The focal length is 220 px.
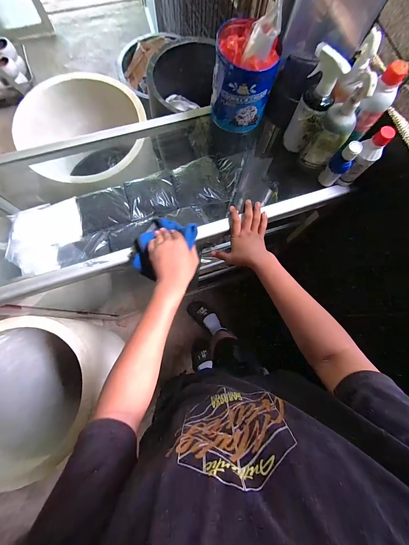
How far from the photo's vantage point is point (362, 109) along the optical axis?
446 millimetres

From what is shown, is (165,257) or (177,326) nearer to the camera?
(165,257)

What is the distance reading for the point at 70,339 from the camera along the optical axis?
0.636 meters

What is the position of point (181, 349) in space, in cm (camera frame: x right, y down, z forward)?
(-14.5, 48.5, 137.4)

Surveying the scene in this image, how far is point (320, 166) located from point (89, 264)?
615 mm

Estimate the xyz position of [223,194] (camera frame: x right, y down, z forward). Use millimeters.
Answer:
(67, -277, 780)

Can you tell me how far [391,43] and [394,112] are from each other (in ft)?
0.426

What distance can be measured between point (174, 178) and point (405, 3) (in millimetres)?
636

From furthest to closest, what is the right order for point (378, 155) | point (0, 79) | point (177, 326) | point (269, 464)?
point (0, 79)
point (177, 326)
point (378, 155)
point (269, 464)

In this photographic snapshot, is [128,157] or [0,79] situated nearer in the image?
[128,157]

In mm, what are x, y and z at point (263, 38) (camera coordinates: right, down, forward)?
(115, -458, 431)

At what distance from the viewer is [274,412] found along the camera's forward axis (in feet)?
0.963

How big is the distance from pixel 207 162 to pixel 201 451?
0.819 m

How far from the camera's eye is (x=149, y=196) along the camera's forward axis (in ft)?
2.484

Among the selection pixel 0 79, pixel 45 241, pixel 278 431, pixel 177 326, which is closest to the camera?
pixel 278 431

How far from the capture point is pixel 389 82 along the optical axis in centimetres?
40.6

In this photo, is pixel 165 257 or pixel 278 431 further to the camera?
pixel 165 257

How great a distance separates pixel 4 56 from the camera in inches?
61.89

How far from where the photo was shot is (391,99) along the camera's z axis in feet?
1.396

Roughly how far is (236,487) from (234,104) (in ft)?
2.307

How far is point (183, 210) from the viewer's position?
2.502 feet

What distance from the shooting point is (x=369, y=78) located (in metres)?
0.388

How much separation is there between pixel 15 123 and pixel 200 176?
740 millimetres
